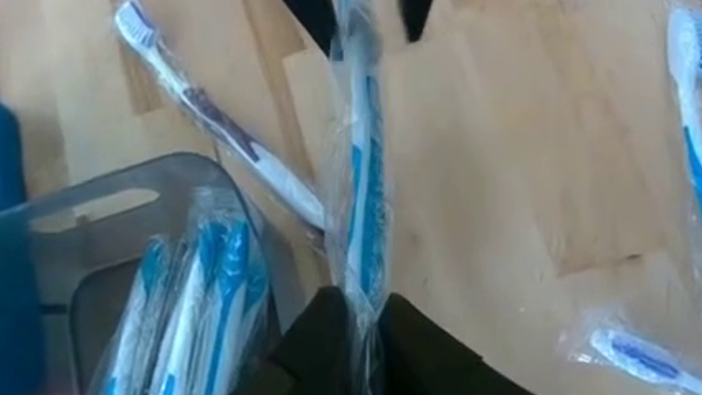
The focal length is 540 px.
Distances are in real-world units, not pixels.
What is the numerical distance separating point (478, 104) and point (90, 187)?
170 mm

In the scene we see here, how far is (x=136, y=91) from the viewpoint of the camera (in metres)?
0.285

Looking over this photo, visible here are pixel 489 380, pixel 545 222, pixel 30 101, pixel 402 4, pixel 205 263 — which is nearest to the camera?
pixel 489 380

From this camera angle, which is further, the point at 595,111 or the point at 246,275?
the point at 595,111

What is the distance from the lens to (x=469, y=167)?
24.6 centimetres

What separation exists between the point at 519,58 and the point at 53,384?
0.900ft

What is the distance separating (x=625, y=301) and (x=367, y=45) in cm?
15.9

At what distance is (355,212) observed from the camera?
0.108 metres

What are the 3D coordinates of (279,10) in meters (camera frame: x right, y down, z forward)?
(-0.038, -0.097, 0.281)

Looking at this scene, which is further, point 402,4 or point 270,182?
point 270,182

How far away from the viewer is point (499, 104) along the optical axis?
0.250 m

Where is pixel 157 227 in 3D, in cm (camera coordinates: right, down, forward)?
(-8.4, 1.3, 22.5)

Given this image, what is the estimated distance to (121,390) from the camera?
0.621 feet

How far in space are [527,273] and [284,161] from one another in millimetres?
122

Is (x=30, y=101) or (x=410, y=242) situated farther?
(x=30, y=101)

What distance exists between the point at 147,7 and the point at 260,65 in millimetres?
81

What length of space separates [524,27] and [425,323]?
20.5 centimetres

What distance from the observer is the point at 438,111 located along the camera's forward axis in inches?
10.01

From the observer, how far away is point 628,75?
24.3cm

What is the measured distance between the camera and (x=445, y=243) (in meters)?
0.240

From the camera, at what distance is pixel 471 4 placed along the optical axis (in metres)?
0.263

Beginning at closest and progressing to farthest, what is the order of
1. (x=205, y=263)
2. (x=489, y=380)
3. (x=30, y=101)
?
(x=489, y=380)
(x=205, y=263)
(x=30, y=101)

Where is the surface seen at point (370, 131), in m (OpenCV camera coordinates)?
(0.004, -0.015, 0.121)
